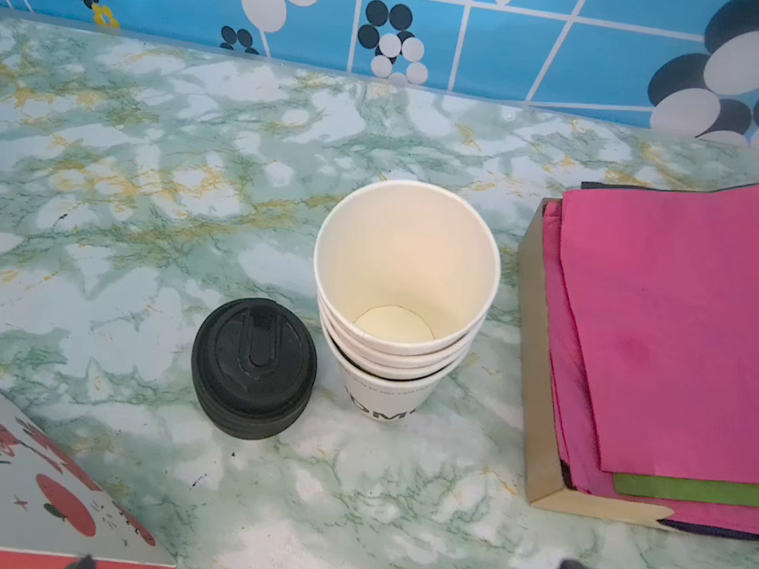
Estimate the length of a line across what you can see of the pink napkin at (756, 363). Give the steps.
True span: about 20.1 cm
Endpoints: (756, 186), (756, 482)
Apparent span = 482 - 186 = 296 px
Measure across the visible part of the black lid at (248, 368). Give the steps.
True span: about 8.6 cm
Endpoints: (192, 368), (316, 368)
Apparent span = 316 - 192 = 124 px
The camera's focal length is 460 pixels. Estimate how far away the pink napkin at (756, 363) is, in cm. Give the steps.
Depth = focal length * true span / apparent span = 460 * 20.1 / 296 = 31.2 cm
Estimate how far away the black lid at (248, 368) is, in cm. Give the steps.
Depth = focal length * true span / apparent span = 460 * 8.6 / 124 = 31.9 cm
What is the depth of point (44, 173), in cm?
48.6
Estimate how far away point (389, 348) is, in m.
0.207
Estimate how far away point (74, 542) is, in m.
0.206
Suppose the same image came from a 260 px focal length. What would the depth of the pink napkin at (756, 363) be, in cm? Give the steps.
Depth = focal length * true span / apparent span = 260 * 20.1 / 296 = 17.7 cm
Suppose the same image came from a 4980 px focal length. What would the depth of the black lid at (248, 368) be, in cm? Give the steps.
Depth = focal length * true span / apparent span = 4980 * 8.6 / 124 = 345.4 cm
